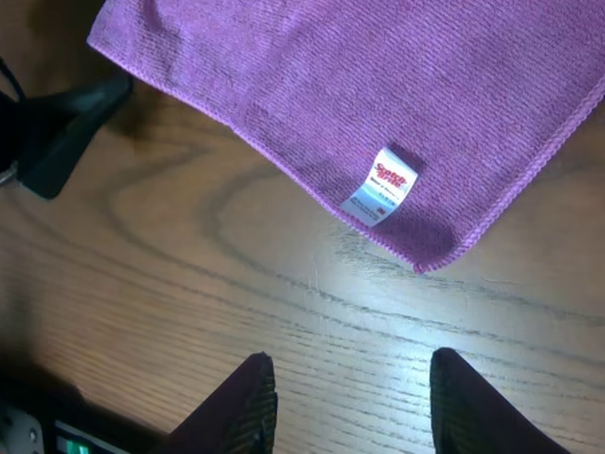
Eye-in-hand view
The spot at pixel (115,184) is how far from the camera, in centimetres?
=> Roughly 30.2 centimetres from the viewpoint.
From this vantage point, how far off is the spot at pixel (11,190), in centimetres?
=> That's 36.8 centimetres.
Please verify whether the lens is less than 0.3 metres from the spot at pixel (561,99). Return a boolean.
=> True
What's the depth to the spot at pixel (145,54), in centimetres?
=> It's about 22.8 centimetres away.
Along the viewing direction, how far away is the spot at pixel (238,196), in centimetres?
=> The depth is 25.1 centimetres.
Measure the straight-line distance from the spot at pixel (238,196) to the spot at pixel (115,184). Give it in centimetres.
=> It's about 10.3 centimetres.
